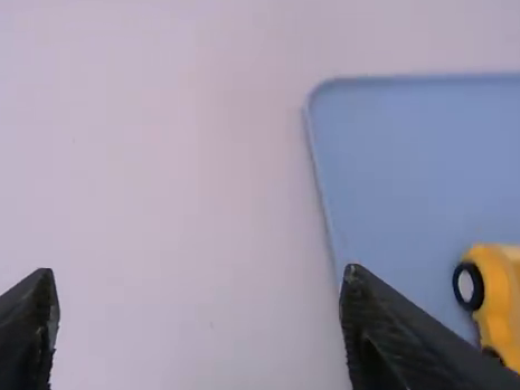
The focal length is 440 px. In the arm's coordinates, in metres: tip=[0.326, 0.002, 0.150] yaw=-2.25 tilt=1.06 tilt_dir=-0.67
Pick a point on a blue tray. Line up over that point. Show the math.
Blue tray: pixel (435, 164)
Where the gripper would land: (205, 380)
Offset right in the image ≈ 0.172 m
Offset up in the image ≈ 0.137 m
Image right, in the arm's axes = (cos(yaw), sin(yaw)) = (cos(-2.25), sin(-2.25)) = (-0.628, -0.778)
Image up, in the arm's axes = (-sin(yaw), cos(yaw)) = (0.778, -0.628)
Move = offset right · image right + offset up · image up = 0.172 · (-0.628, -0.778) + 0.137 · (0.778, -0.628) = (-0.001, -0.220) m
Target = tip + move = (0.326, 0.002) + (-0.001, -0.220) = (0.325, -0.218) m
Length of the move = √((-0.001)² + (-0.220)²) = 0.220 m
Lined up to begin with (within 0.02 m)? 0.220 ≥ 0.02, so no
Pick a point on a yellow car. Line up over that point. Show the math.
Yellow car: pixel (502, 284)
Where the gripper would land: (205, 380)
Offset right in the image ≈ 0.167 m
Offset up in the image ≈ 0.042 m
Image right, in the arm's axes = (cos(yaw), sin(yaw)) = (cos(-2.25), sin(-2.25)) = (-0.628, -0.778)
Image up, in the arm's axes = (-sin(yaw), cos(yaw)) = (0.778, -0.628)
Move = offset right · image right + offset up · image up = 0.167 · (-0.628, -0.778) + 0.042 · (0.778, -0.628) = (-0.072, -0.156) m
Target = tip + move = (0.326, 0.002) + (-0.072, -0.156) = (0.254, -0.154) m
Length of the move = √((-0.072)² + (-0.156)²) = 0.172 m
Lined up to begin with (within 0.02 m)? 0.172 ≥ 0.02, so no
